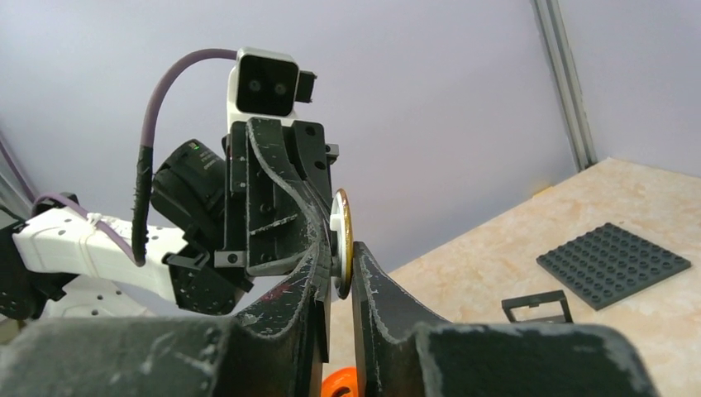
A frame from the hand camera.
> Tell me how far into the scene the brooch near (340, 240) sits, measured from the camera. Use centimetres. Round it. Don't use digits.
fourteen centimetres
